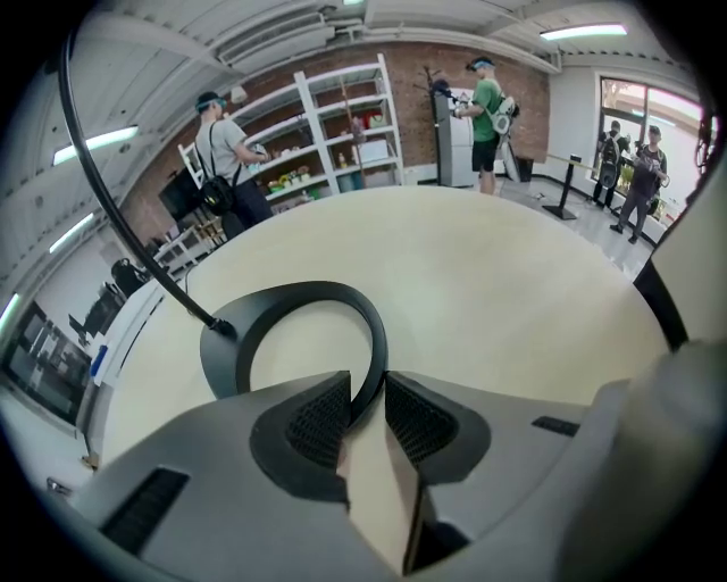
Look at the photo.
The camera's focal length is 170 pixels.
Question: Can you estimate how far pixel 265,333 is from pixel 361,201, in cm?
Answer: As the crow flies, pixel 361,201 to pixel 265,333 is 34.7 cm.

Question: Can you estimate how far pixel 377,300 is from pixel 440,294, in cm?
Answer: As the crow flies, pixel 440,294 to pixel 377,300 is 5.7 cm.

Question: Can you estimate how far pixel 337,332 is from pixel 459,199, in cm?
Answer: As the crow flies, pixel 459,199 to pixel 337,332 is 32.4 cm.

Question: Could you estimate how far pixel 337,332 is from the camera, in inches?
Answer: From the lens, pixel 337,332 is about 5.4 in away.

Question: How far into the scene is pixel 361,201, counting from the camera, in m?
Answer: Pixel 361,201 appears at a camera distance of 0.379 m.

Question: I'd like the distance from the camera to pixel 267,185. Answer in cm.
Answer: Measured from the camera, pixel 267,185 is 236.3 cm away.

